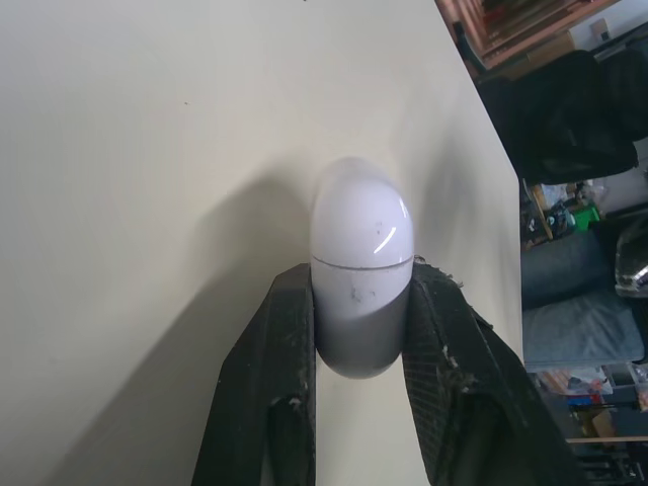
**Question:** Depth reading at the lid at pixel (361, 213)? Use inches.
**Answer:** approx. 2.8 inches

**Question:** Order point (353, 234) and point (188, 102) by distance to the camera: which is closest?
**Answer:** point (353, 234)

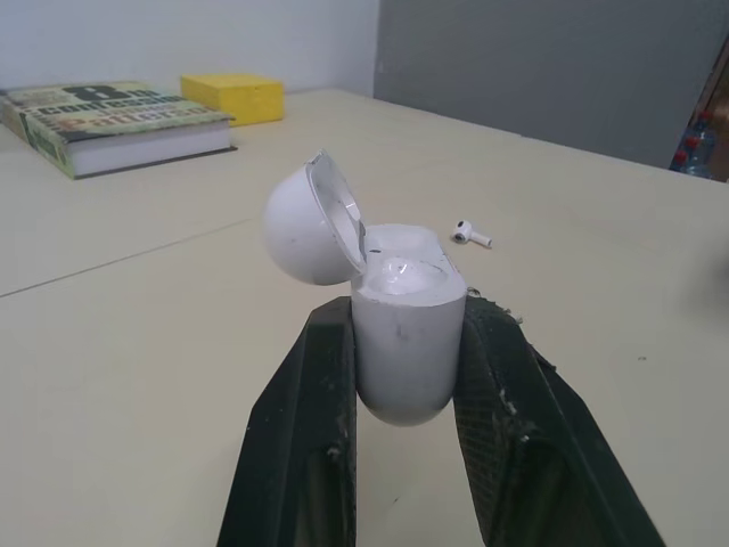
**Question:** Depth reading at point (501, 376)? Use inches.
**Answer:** approx. 2.6 inches

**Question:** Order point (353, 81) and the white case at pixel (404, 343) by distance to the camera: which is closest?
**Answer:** the white case at pixel (404, 343)

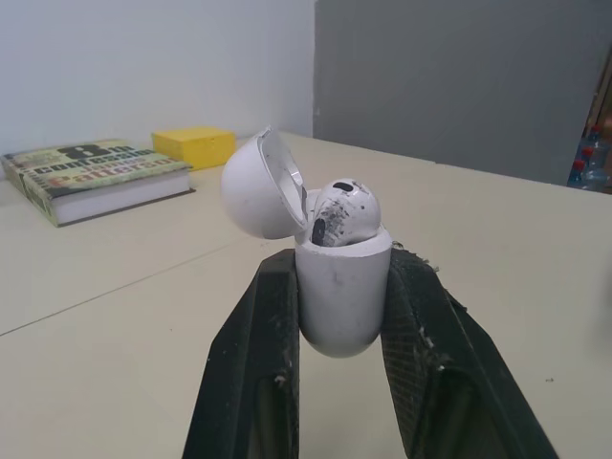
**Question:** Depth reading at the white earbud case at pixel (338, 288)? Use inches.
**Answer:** approx. 2.9 inches

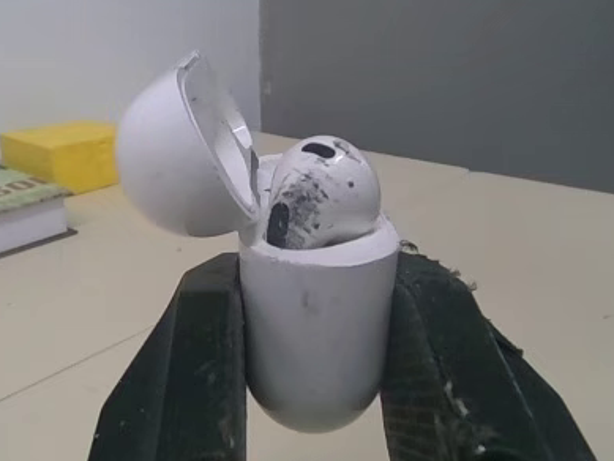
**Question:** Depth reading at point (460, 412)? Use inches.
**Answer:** approx. 2.5 inches

